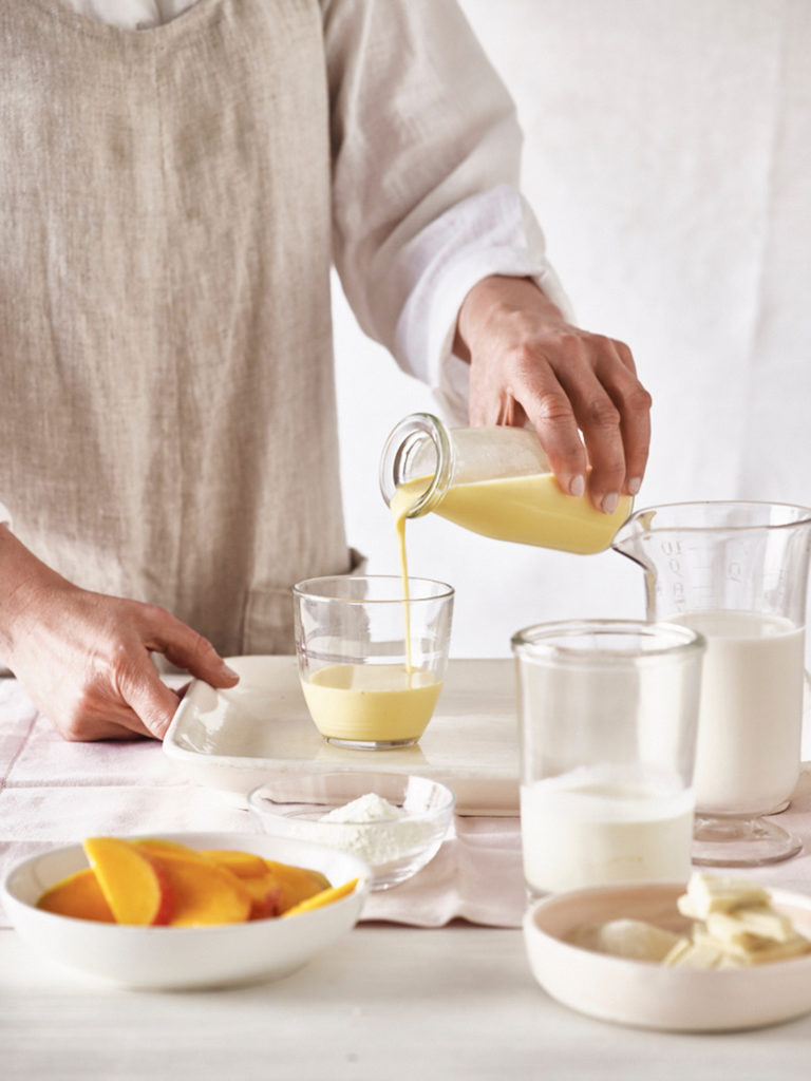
Operator: The tall drinking glass at (605, 752), length end to end in mm?
Robot: 112mm
Operator: Estimate the tall drinking glass at (605, 752)'s real width, not how big it looks in the image. [mm]
Robot: 74mm
Operator: Can you tell how far the shallow ceramic dish at (297, 746) is from the camera in mm?
Robot: 1212mm
Operator: Tell me how far into the scene the small glass bowl at (362, 834) sits, measured from the camera. [mm]
Robot: 940mm
Operator: camera to the tall drinking glass at (605, 752) distance pls
[mm]
Robot: 865mm
